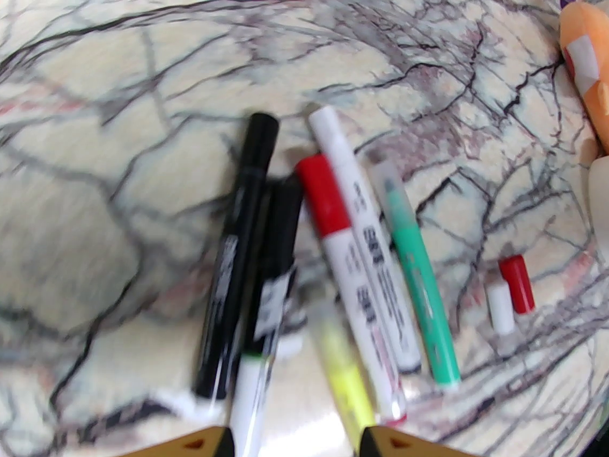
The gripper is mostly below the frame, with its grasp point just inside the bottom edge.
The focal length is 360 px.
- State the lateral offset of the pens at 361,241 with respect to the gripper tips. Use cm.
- 3.9 cm right
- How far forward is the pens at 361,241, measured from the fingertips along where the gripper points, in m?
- 0.092 m
